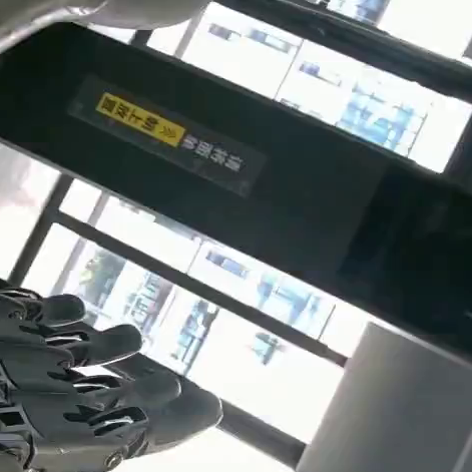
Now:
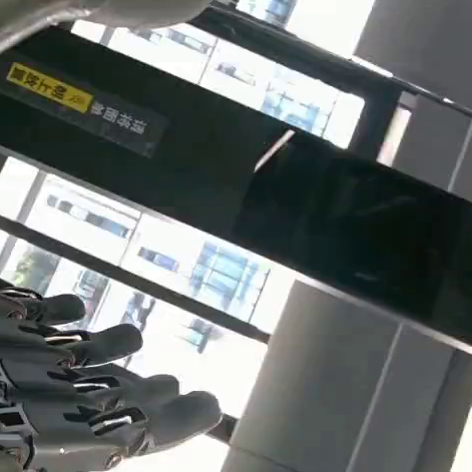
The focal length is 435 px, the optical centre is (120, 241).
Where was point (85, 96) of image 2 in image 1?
[177, 129]
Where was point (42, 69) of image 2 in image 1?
[133, 99]
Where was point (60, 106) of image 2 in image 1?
[151, 139]
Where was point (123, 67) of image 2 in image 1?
[220, 98]
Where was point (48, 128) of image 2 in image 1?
[138, 162]
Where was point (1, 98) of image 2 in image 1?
[91, 130]
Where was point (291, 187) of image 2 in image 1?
[403, 236]
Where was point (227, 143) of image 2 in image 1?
[332, 184]
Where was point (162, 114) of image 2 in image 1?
[260, 150]
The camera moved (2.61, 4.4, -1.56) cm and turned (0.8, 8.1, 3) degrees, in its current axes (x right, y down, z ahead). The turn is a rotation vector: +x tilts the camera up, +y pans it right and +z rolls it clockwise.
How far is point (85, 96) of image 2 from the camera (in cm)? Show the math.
Match in image 1: (177, 129)
Lens distortion: small
With the camera's turn undone = (177, 129) rotated by (-0.8, -8.1, -3) degrees = (109, 135)
Disparity in y = 135 - 96 = 39 px
Pixels from centre = 135 - 241 = -106 px
Depth = (focal length * move down - pixels from centre * move ahead) / disparity = (435 * 4.4 - (-106) * (-1.56)) / 39 = (1914 - 165.36) / 39 = 1748.64 / 39 = 44.8 cm
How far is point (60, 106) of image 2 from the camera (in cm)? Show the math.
Match in image 1: (151, 139)
Lens distortion: small
With the camera's turn undone = (151, 139) rotated by (-0.8, -8.1, -3) degrees = (84, 145)
Disparity in y = 145 - 106 = 39 px
Pixels from centre = 145 - 241 = -96 px
Depth = (focal length * move down - pixels from centre * move ahead) / disparity = (435 * 4.4 - (-96) * (-1.56)) / 39 = (1914 - 149.76) / 39 = 1764.24 / 39 = 45.2 cm
